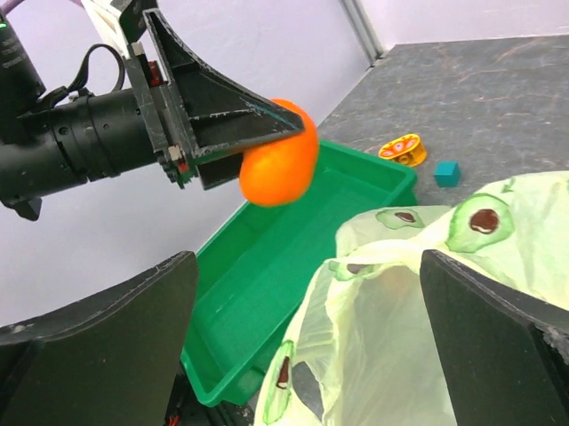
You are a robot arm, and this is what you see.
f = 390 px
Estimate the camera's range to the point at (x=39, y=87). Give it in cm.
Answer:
approximately 25.2 centimeters
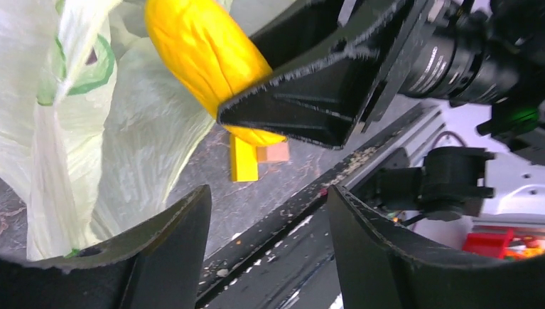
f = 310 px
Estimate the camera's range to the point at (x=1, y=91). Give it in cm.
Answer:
approximately 20.3 centimeters
